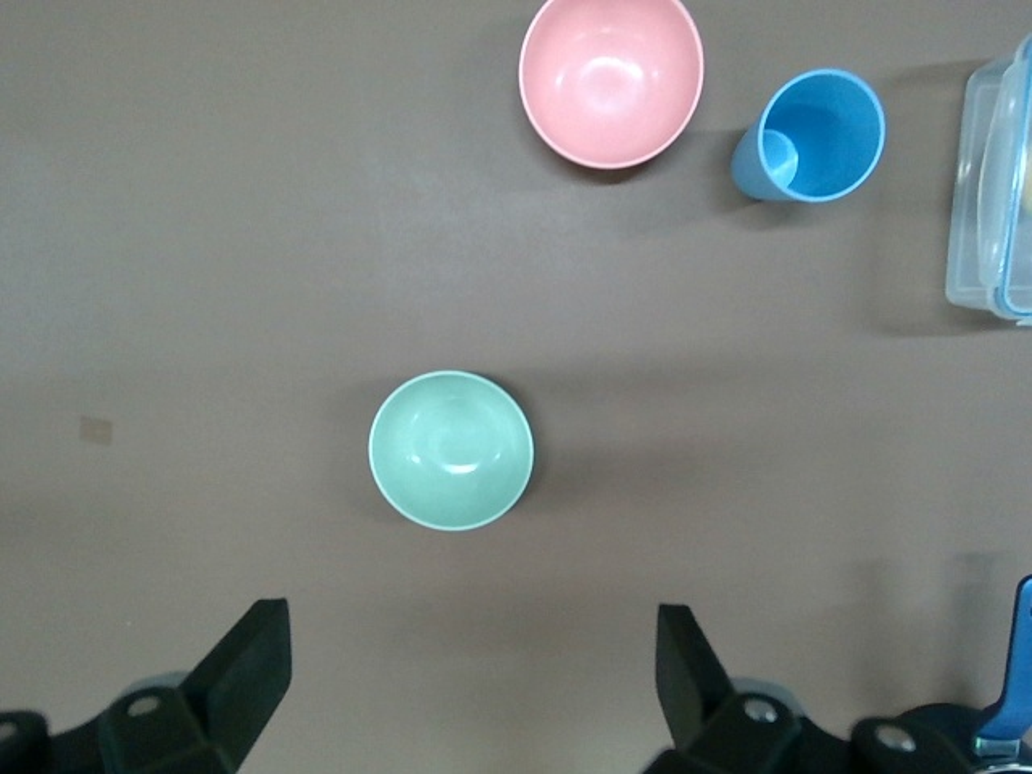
the green bowl @ (449,436) real width - 13.8 cm
